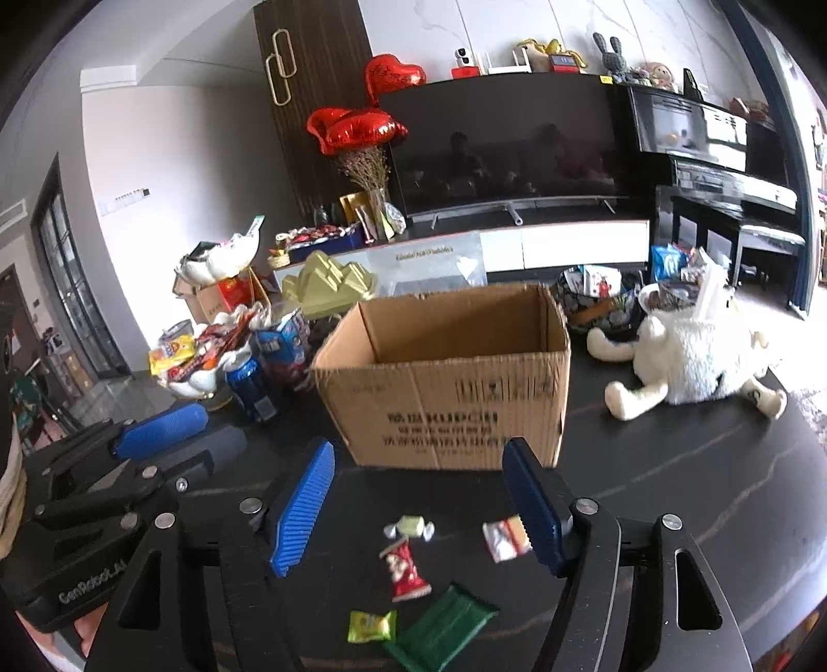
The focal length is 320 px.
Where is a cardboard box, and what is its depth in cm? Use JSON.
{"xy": [426, 381], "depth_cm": 25.9}
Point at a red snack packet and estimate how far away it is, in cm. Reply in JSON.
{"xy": [409, 586], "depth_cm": 22.3}
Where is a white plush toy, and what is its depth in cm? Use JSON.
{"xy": [685, 360], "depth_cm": 28.3}
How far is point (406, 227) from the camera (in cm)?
160.5
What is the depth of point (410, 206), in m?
1.559
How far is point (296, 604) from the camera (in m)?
0.227
